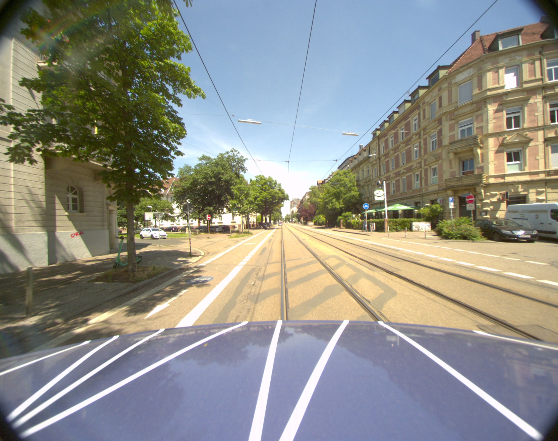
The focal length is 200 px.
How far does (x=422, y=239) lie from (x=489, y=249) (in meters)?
4.95

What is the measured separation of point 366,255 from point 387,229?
1379 cm

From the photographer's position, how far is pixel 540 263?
23.5 ft

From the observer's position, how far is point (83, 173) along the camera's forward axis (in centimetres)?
922

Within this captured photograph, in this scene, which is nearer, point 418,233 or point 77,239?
point 77,239

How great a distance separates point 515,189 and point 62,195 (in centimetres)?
3044

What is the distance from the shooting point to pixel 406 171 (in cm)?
2613

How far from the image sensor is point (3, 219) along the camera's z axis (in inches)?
250

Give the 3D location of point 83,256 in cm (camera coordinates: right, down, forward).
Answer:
(-913, 159, 912)

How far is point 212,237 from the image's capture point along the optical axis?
961 inches

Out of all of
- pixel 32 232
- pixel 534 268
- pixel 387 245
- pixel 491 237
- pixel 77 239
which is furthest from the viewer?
pixel 491 237

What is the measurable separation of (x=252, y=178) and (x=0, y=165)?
42481mm

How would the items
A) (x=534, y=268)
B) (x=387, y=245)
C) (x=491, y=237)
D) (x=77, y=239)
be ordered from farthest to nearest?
(x=491, y=237), (x=387, y=245), (x=77, y=239), (x=534, y=268)

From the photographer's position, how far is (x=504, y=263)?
7.11 m

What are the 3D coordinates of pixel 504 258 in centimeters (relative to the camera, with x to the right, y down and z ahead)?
(914, 147, 800)

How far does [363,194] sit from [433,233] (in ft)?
59.8

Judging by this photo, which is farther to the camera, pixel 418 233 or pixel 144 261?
pixel 418 233

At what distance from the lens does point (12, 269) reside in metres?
6.50

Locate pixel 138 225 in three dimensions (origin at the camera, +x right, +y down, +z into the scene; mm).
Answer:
(-26929, 575, 37270)

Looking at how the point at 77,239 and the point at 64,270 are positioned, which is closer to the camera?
the point at 64,270

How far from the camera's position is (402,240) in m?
15.4

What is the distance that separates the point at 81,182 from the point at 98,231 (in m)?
2.42

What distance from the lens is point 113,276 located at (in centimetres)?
647
